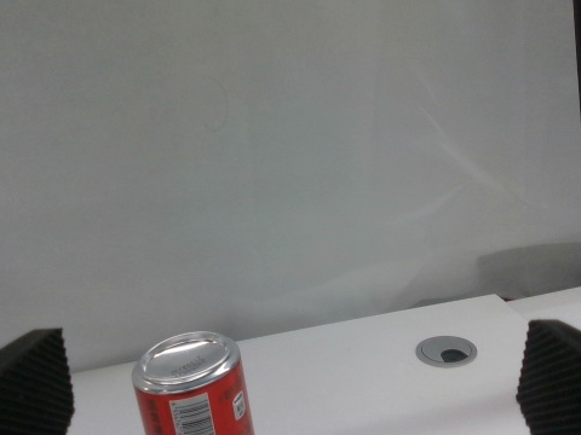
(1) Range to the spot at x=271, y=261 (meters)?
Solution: 0.625
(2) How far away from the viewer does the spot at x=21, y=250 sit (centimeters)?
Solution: 55.5
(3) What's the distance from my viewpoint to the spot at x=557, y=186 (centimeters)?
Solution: 70.2
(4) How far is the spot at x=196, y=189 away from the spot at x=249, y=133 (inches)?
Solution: 3.3
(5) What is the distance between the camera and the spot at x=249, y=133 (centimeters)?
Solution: 58.3
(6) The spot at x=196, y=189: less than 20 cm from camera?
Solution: No.
